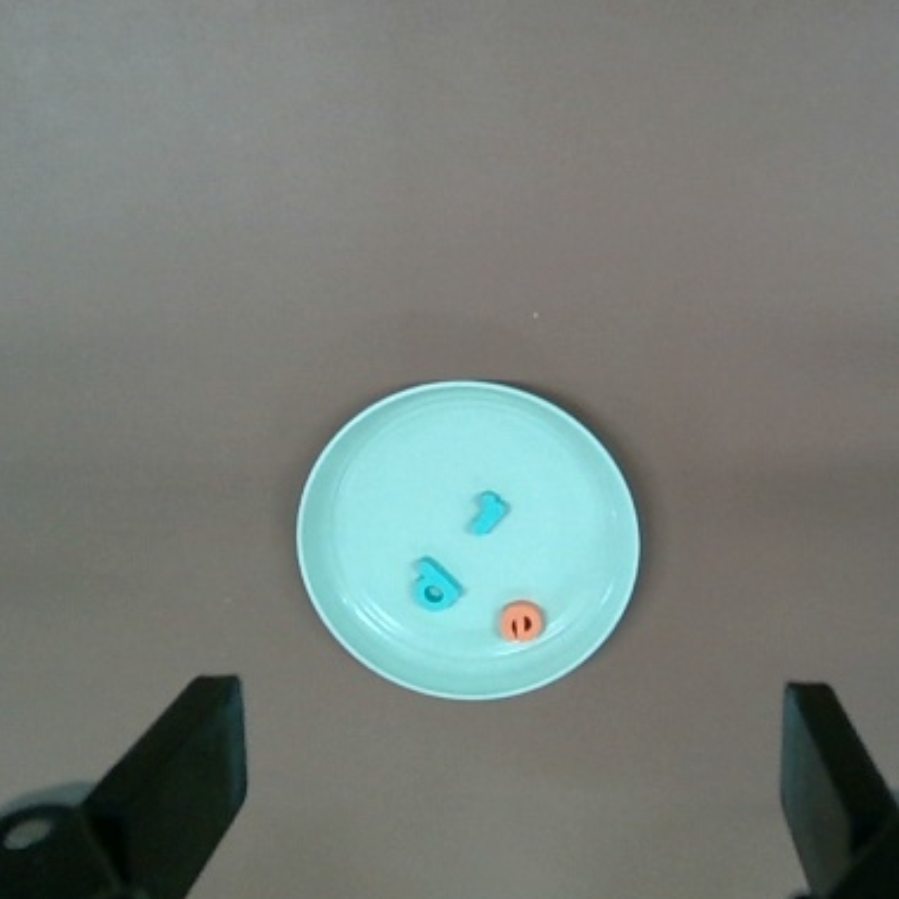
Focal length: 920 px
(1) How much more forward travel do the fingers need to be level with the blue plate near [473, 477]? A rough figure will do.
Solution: 15 inches
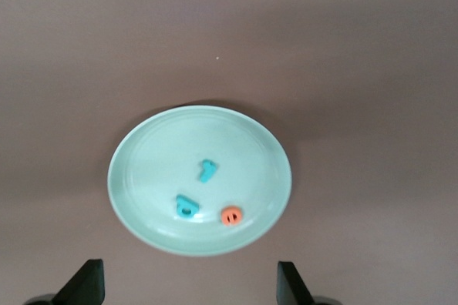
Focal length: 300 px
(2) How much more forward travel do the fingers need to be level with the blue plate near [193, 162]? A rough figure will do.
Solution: 7 inches
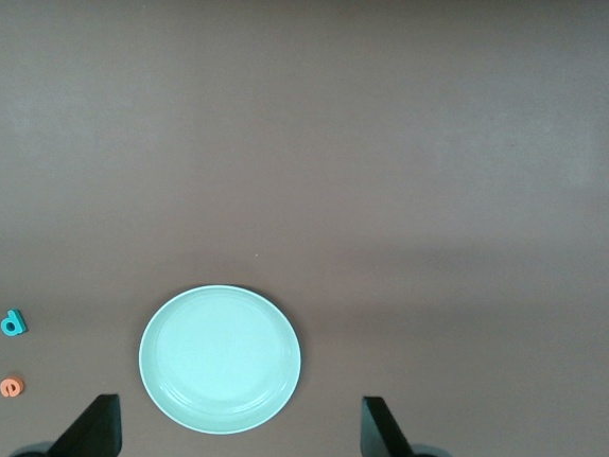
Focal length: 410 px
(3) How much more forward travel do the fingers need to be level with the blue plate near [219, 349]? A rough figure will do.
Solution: 14 inches
